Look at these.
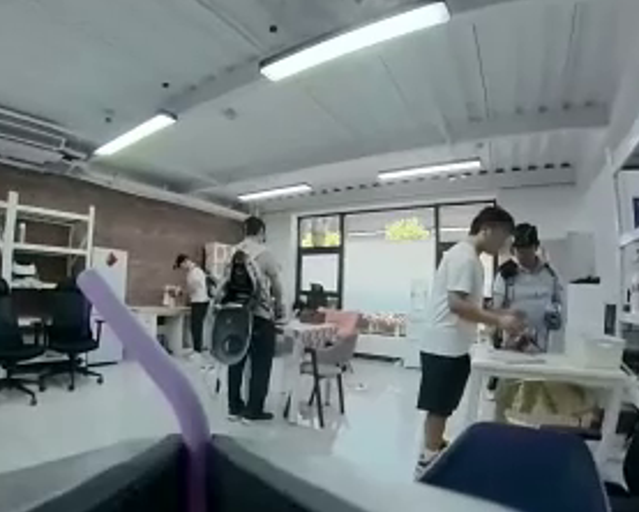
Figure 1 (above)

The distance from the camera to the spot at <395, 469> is 7.4 feet.
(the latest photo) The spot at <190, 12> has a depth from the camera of 6.7 feet.
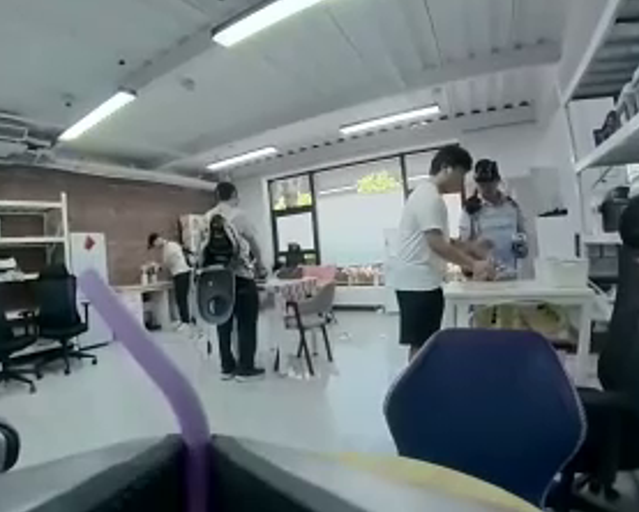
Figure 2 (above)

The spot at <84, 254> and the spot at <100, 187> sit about 4.4 feet from each other.
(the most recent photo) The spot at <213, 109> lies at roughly 13.5 feet from the camera.
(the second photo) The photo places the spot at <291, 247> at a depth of 18.4 feet.
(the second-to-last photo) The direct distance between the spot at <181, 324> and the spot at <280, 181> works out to 9.2 feet.
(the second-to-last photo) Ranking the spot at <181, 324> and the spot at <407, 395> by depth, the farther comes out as the spot at <181, 324>.
